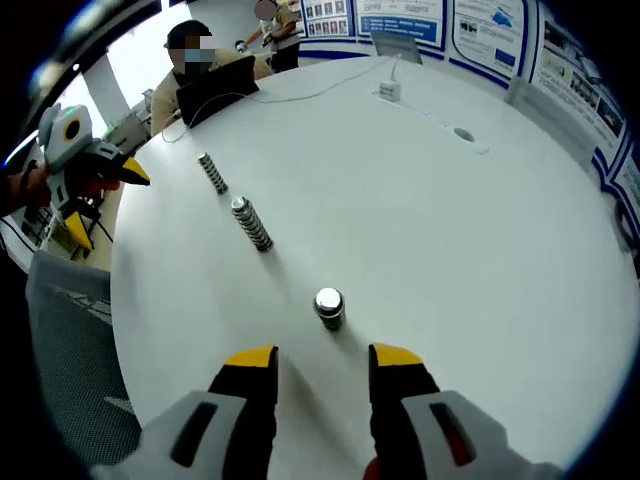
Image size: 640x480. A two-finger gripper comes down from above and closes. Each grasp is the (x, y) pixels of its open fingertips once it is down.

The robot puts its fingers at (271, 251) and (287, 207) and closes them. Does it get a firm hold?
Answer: No

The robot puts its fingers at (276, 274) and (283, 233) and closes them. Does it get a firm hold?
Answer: No

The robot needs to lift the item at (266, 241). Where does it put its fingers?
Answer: [[249, 245], [258, 211]]

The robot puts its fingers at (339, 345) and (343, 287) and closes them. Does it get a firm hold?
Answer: Yes

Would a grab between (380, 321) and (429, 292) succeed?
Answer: No

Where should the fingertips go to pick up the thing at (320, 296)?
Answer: [[301, 324], [361, 304]]

